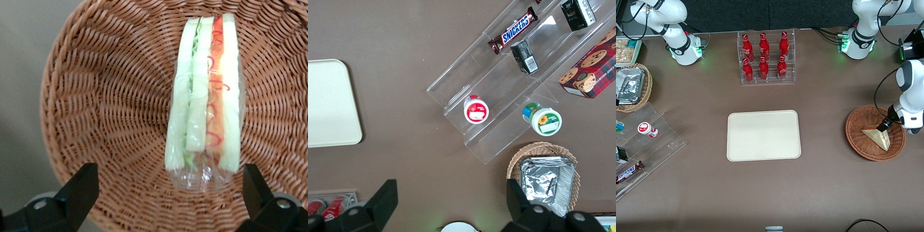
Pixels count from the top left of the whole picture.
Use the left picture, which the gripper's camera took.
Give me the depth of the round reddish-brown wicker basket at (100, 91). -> About 0.270m.
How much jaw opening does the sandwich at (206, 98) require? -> About 0.050m.
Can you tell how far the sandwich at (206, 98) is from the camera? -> About 0.178m.
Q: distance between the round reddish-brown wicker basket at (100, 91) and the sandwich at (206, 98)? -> About 0.144m.
